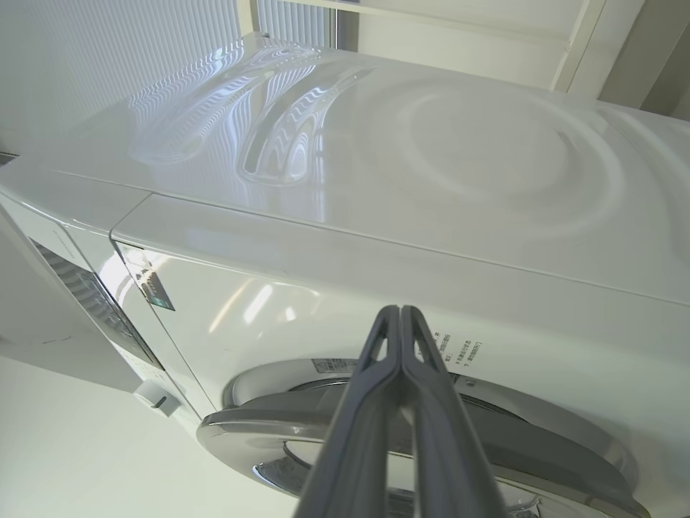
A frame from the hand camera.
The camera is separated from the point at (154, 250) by 24.1 centimetres.
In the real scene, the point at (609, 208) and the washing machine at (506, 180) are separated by 8.8 centimetres, point to point.
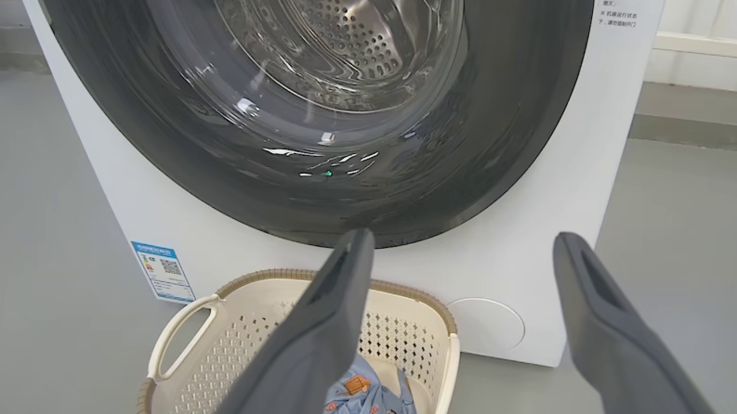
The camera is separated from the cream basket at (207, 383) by 54.2 centimetres.
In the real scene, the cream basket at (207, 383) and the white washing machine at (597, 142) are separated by 46.9 centimetres, point to point.
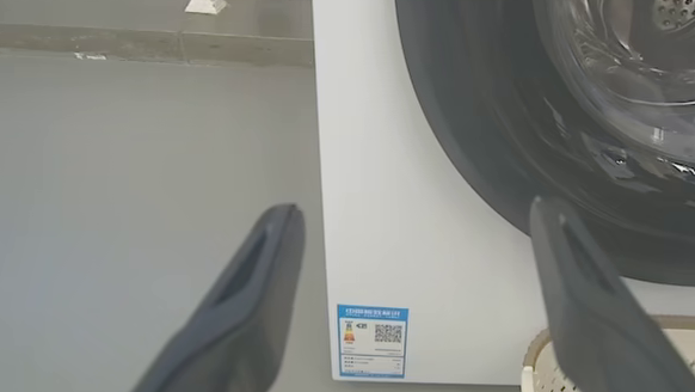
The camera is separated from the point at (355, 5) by 36.6 centimetres.
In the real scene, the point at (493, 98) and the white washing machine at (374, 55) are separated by 8.4 centimetres, point to point.
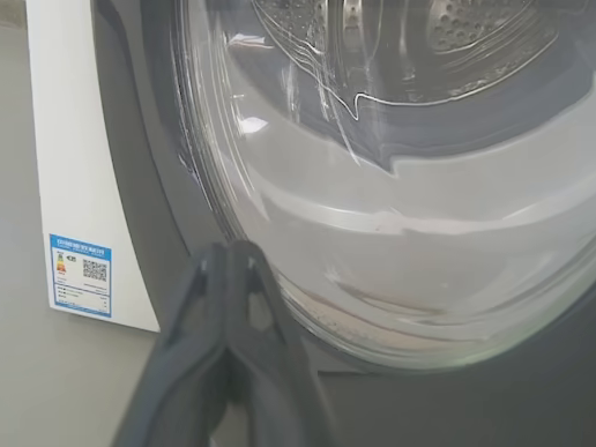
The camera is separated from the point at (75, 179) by 49.6 centimetres.
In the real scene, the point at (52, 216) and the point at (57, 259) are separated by 5.5 centimetres, point to point.
